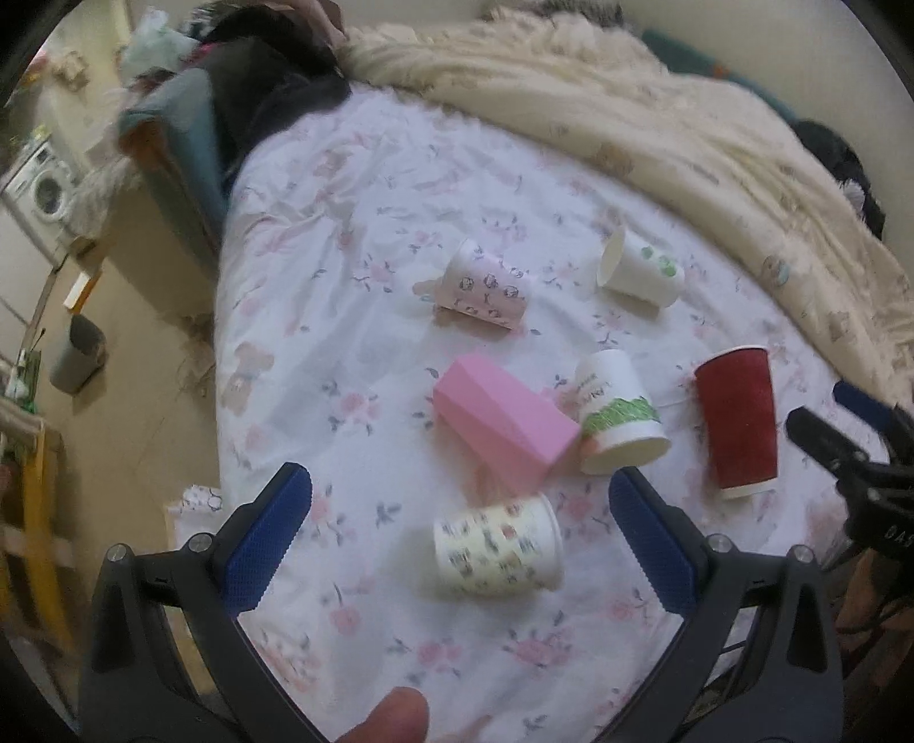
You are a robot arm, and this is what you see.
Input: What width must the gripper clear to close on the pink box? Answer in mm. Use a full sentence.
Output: To grasp the pink box, the gripper must open about 55 millimetres.
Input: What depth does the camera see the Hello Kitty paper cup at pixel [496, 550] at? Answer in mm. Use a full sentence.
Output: The depth of the Hello Kitty paper cup at pixel [496, 550] is 177 millimetres.
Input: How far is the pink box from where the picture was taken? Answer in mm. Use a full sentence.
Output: The pink box is at a depth of 215 millimetres.
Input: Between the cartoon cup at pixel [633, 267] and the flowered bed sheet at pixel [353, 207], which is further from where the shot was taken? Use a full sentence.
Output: Of the flowered bed sheet and the cartoon cup at pixel [633, 267], the one sitting further away is the flowered bed sheet.
